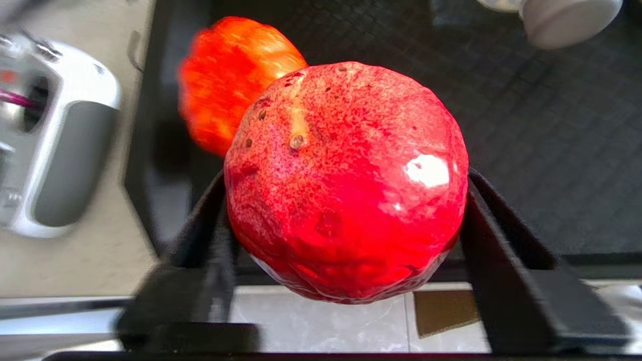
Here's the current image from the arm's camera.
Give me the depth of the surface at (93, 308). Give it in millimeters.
260 mm from the camera.
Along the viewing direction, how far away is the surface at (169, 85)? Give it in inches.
10.3 in from the camera.
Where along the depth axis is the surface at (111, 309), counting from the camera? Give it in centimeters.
Approximately 26.0 cm.
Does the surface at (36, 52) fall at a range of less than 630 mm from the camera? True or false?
True
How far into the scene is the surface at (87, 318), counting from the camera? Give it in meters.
I'd estimate 0.252 m.
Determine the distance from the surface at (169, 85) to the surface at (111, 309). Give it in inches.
Best guess: 7.4 in.
